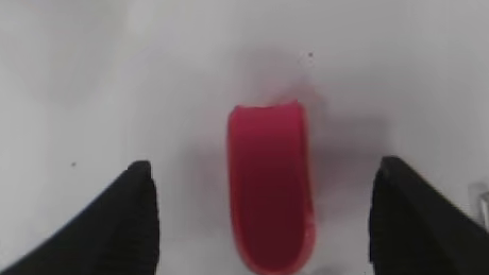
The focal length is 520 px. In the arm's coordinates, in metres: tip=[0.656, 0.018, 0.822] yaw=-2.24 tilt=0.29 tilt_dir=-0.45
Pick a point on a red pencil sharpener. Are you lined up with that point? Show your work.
Red pencil sharpener: pixel (271, 201)
Spot straight below the gripper: (260, 174)
Offset right in the picture ≈ 0.002 m
Offset up in the picture ≈ -0.006 m
Picture right, in the arm's axes = (cos(yaw), sin(yaw)) = (cos(-2.24), sin(-2.24)) = (-0.620, -0.784)
Picture up, in the arm's axes = (-sin(yaw), cos(yaw)) = (0.784, -0.620)
Move = offset right * picture right + offset up * picture up = 0.002 * (-0.620, -0.784) + (-0.006) * (0.784, -0.620) = (-0.006, 0.002) m
New position = tip + move = (0.656, 0.018) + (-0.006, 0.002) = (0.650, 0.020) m
Distance to move = sqrt((-0.006)^2 + 0.002^2) = 0.006 m
Lined up (within 0.02 m)? 0.006 < 0.02, so yes
